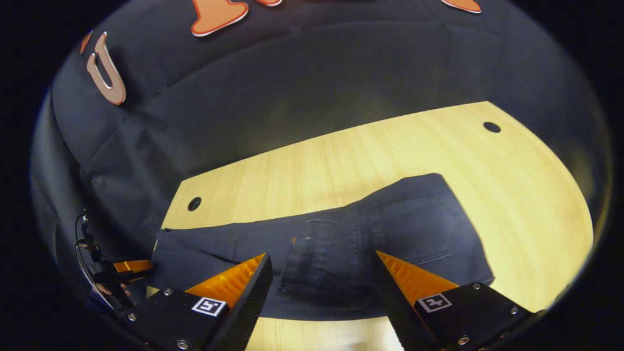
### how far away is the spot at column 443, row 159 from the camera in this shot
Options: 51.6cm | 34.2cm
34.2cm

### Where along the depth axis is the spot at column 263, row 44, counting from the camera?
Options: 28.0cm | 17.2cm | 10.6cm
28.0cm

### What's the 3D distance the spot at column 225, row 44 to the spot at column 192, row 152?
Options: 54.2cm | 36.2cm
36.2cm

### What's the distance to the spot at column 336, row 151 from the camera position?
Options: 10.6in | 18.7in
18.7in

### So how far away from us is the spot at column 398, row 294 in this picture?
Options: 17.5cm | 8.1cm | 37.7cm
8.1cm

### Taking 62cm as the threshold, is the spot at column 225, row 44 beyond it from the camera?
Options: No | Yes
No

